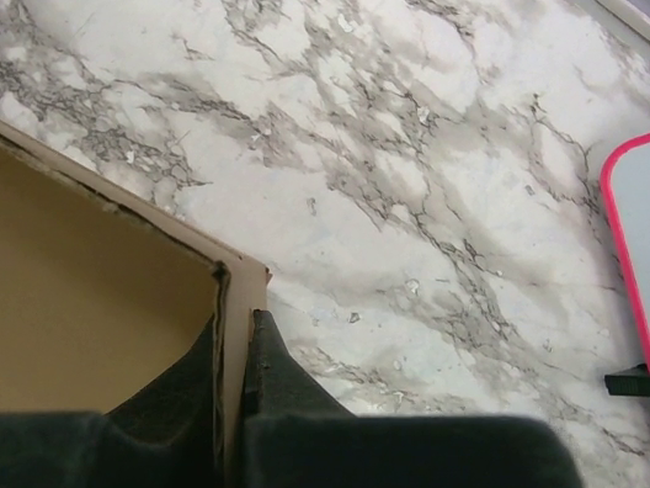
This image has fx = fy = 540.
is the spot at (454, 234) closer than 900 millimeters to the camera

yep

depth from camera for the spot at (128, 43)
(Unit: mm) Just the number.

366

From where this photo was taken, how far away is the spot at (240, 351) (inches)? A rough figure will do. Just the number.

4

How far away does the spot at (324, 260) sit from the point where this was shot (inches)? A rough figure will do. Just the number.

14

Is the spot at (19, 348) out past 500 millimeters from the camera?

nope

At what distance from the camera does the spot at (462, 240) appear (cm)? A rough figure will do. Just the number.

37

